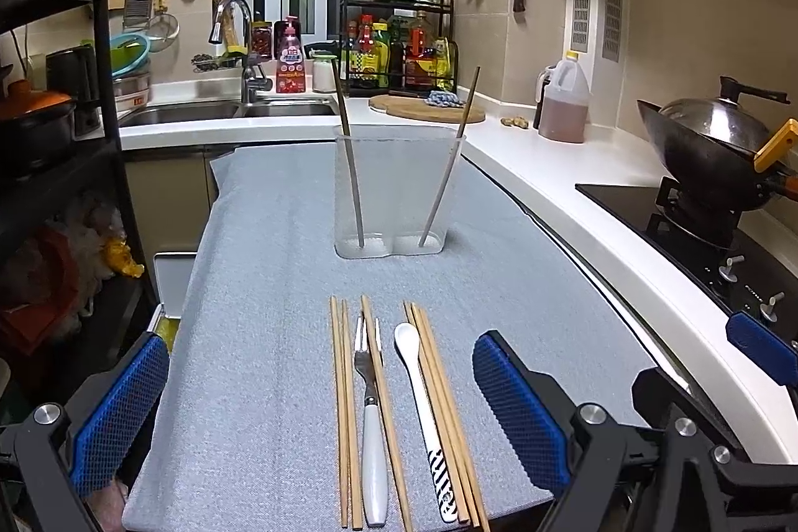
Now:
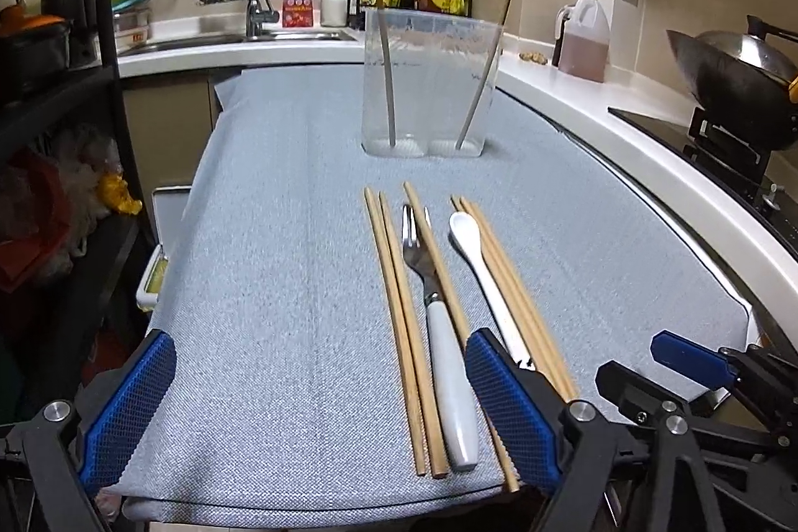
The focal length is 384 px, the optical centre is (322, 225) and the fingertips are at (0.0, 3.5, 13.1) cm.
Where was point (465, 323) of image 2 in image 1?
[392, 421]
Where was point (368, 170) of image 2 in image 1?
[336, 275]
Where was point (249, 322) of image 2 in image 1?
[233, 416]
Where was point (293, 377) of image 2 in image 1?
[261, 458]
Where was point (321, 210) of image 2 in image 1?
[293, 319]
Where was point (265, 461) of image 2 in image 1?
[240, 512]
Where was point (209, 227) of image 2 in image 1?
[202, 332]
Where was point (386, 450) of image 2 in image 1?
[322, 509]
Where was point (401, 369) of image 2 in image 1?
[339, 454]
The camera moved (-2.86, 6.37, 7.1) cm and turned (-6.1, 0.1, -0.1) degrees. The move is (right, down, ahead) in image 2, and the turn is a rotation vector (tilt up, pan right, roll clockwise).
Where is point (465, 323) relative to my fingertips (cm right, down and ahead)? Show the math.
Same point in image 1: (392, 421)
Lens distortion: significant, but it mostly cancels in the depth
Corrected for the turn = (392, 421) rotated by (6.1, -0.1, 0.1) degrees = (388, 372)
Disparity in x = 388 - 465 = -77 px
Pixels from centre = 388 - 322 = 66 px
Depth = (focal length · move right - pixels from centre · move ahead) / disparity = (384 · (-2.86) - 66 · 7.1) / (-77) = (-1098.24 - 468.6) / (-77) = -1566.84 / (-77) = 20.3 cm
Right of the camera ≈ 8.2 cm
Down from the camera ≈ 5.6 cm
Offset = (right, down, depth) - fingertips = (8.2, 5.6, 20.3) - (0.0, 3.5, 13.1) = (8.2, 2.1, 7.2) cm
Between the fingers? no
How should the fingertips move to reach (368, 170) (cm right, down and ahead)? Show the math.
Same point in image 1: (336, 275)
Lens distortion: small
Corrected for the turn = (336, 275) rotated by (6.1, -0.1, 0.1) degrees = (335, 234)
Disparity in y = 234 - 170 = 64 px
Pixels from centre = 234 - 225 = 9 px
Depth = (focal length · move down - pixels from centre · move ahead) / disparity = (384 · 6.37 - 9 · 7.1) / 64 = (2446.08 - 63.9) / 64 = 2382.18 / 64 = 37.2 cm
Right of the camera = (x - centre x) · depth / focal length = (368 - 322) · 37.2 / 384 = 4.5 cm
Down from the camera = (y - centre y) · depth / focal length = (170 - 225) · 37.2 / 384 = -5.3 cm
Offset = (right, down, depth) - fingertips = (4.5, -5.3, 37.2) - (0.0, 3.5, 13.1) = (4.5, -8.8, 24.1) cm
Between the fingers? no
